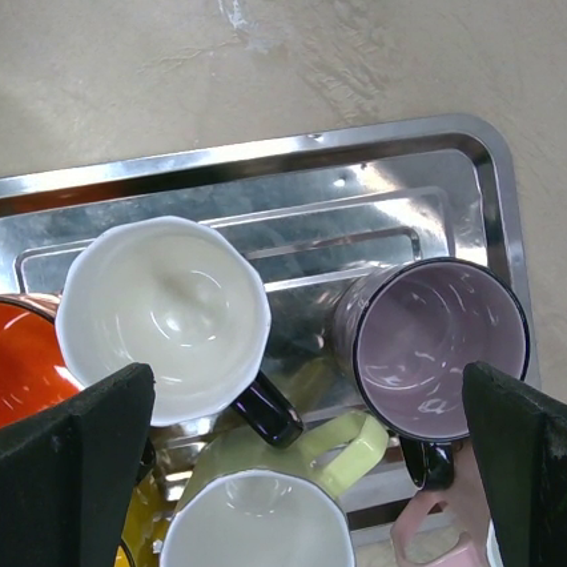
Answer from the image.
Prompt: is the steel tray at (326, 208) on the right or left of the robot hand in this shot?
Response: right

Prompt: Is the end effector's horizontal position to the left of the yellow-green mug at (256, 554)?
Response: nope

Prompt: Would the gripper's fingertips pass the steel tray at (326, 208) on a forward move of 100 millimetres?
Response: nope

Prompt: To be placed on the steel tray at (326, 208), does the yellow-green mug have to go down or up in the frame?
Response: up

